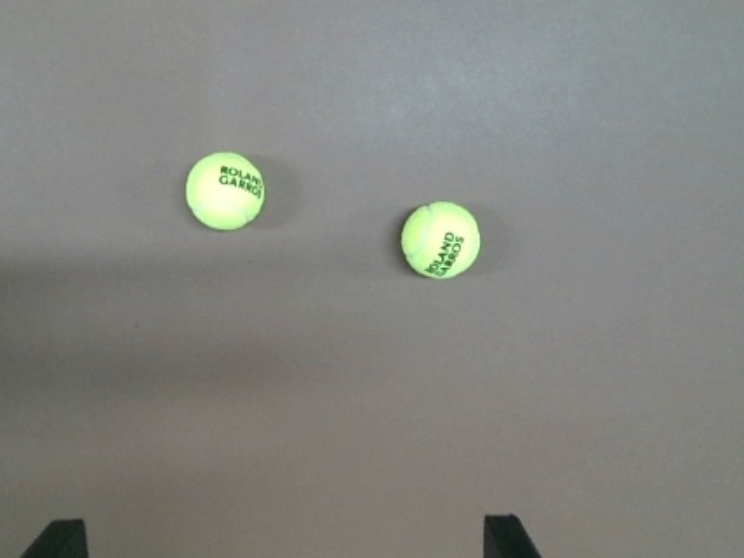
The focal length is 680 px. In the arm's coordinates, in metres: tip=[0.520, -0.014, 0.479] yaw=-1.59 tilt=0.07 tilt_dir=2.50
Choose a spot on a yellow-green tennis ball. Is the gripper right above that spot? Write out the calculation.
Yellow-green tennis ball: pixel (225, 190)
Spot straight below the gripper: (336, 257)
Error right in the picture ≈ -0.091 m
Error up in the picture ≈ 0.067 m
Picture right, in the arm's axes = (cos(yaw), sin(yaw)) = (cos(-1.59), sin(-1.59)) = (-0.019, -1.000)
Picture up, in the arm's axes = (-sin(yaw), cos(yaw)) = (1.000, -0.019)
Move = error right × picture right + error up × picture up = -0.091 × (-0.019, -1.000) + 0.067 × (1.000, -0.019) = (0.069, 0.090) m
New position = tip + move = (0.520, -0.014) + (0.069, 0.090) = (0.589, 0.076) m
Distance to move = √(0.069² + 0.090²) = 0.113 m
Lined up (within 0.02 m)? 0.113 ≥ 0.02, so no
